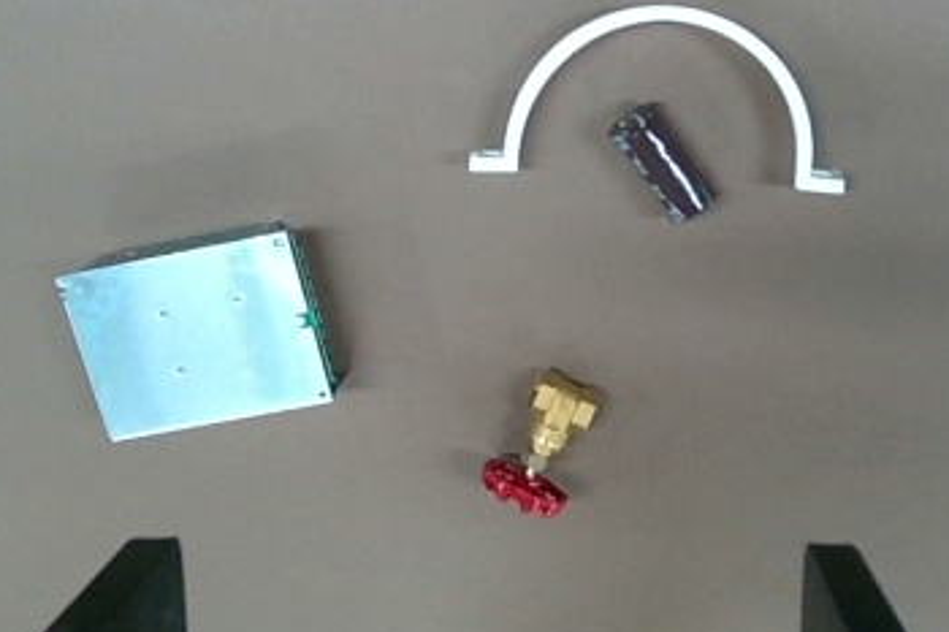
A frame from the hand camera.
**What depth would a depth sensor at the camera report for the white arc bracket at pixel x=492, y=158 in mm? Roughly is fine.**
552mm

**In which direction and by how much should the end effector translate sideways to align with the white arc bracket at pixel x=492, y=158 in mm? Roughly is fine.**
left 25mm

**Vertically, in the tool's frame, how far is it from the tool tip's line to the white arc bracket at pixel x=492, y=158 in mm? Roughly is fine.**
up 52mm

